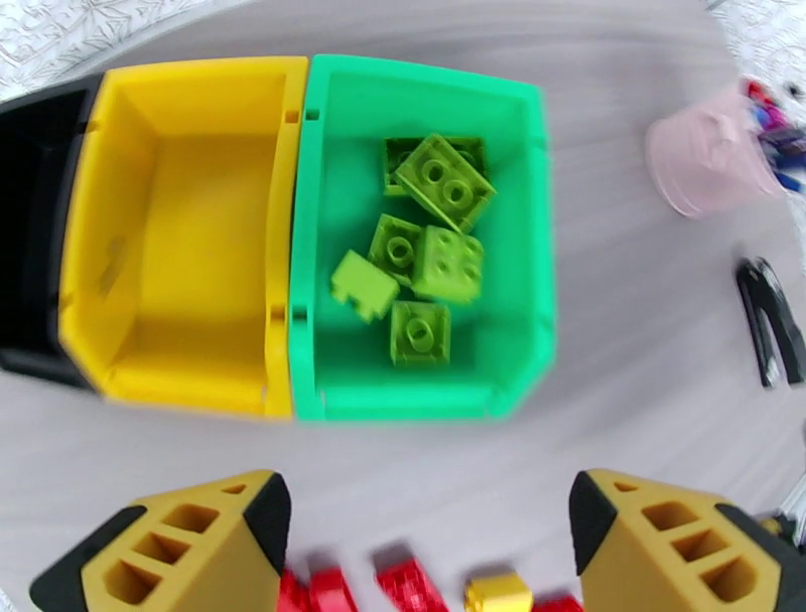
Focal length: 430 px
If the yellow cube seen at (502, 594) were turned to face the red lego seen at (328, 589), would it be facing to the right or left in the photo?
left
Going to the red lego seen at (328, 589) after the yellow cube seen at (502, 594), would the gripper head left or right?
left
